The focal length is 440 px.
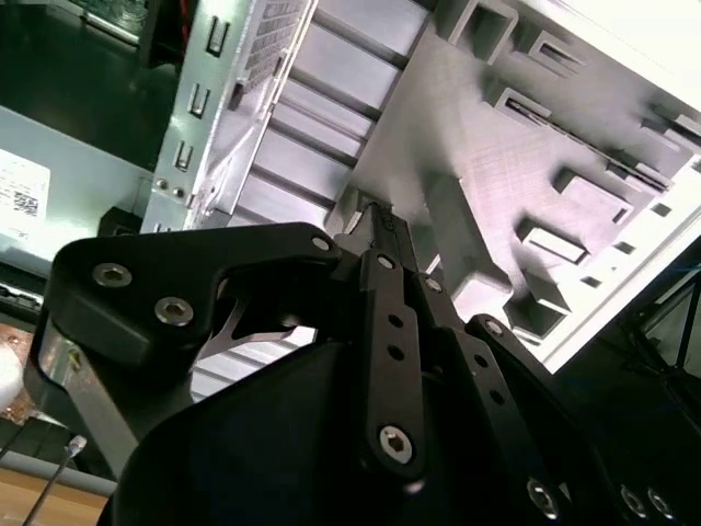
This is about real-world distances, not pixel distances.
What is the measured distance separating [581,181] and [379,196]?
5.83 inches

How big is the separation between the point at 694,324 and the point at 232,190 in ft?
4.751

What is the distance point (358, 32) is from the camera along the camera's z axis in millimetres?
287

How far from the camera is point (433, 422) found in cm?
8.4

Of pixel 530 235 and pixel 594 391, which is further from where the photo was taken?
pixel 594 391

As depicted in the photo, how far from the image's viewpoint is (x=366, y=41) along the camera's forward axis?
290mm

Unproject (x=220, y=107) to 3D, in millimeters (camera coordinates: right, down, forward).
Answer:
(-44, -52, 148)

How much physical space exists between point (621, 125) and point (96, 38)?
14.31 inches

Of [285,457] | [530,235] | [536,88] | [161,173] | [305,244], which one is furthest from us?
[530,235]

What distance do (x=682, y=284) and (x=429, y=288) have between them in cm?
136.1

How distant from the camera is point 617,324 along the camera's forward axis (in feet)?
4.271

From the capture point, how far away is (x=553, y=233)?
34.5 cm

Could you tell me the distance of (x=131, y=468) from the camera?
0.054 metres

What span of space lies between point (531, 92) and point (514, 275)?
15.2cm

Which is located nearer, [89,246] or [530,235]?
[89,246]

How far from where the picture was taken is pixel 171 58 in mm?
155

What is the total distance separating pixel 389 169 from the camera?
1.081 ft

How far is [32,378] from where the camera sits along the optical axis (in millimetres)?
85

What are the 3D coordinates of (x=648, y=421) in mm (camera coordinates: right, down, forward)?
(1152, 621, 1646)

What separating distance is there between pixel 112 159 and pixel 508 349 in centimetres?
16.5

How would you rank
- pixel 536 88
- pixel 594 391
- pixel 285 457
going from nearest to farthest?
pixel 285 457 < pixel 536 88 < pixel 594 391

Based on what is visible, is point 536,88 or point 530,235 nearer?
point 536,88

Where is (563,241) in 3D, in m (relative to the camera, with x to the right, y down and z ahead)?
(0.171, -0.014, 0.344)
